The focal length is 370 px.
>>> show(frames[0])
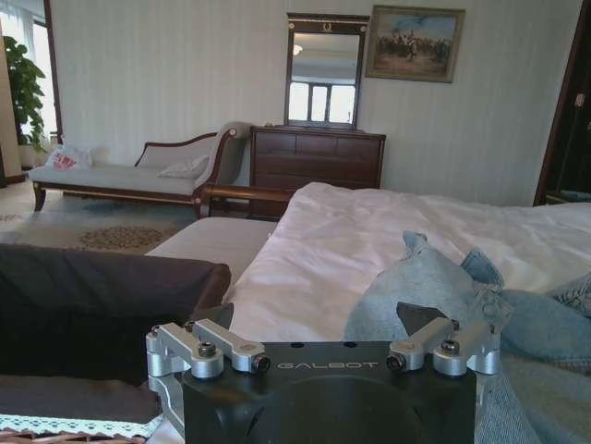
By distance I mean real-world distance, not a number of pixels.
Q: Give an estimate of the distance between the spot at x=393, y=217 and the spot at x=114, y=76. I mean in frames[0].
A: Just about 3.58m.
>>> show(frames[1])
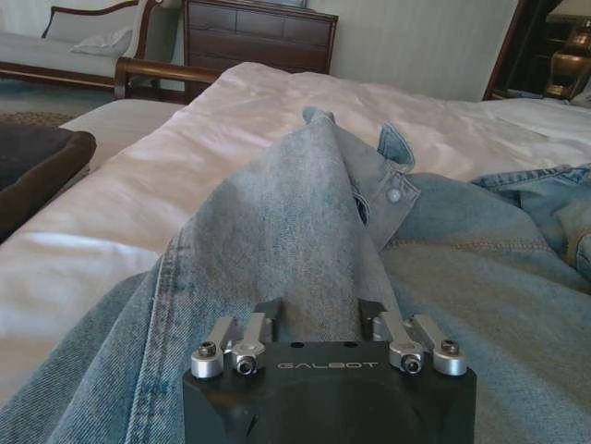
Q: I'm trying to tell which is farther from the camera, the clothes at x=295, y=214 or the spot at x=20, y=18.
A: The spot at x=20, y=18, by depth.
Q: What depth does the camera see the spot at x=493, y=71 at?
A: It's about 3.35m away.
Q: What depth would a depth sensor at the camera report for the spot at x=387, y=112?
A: The camera is 1.08m from the spot at x=387, y=112.
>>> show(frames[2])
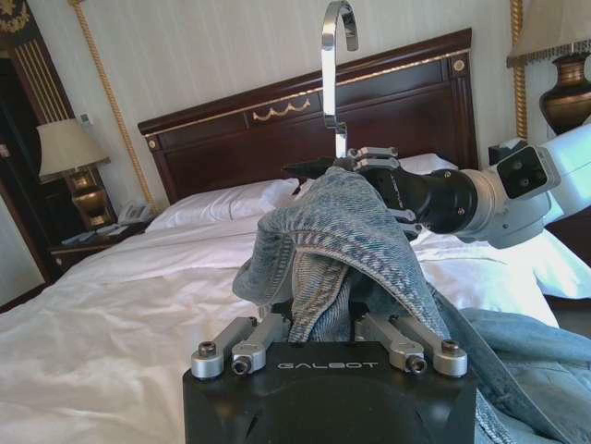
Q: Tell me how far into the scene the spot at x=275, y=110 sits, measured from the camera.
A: 2.03m from the camera.
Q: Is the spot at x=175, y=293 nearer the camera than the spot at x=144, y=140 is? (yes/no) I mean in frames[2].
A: Yes
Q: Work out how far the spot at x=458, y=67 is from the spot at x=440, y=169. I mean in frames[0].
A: They're about 0.95m apart.
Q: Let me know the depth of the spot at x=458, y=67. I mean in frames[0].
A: 3.34m from the camera.
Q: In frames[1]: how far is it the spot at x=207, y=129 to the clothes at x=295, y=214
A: I'd say 0.42m.
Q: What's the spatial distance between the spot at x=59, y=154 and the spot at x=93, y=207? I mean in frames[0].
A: 0.57m or so.
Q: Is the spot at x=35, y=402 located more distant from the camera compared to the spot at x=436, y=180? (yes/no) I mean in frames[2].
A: Yes
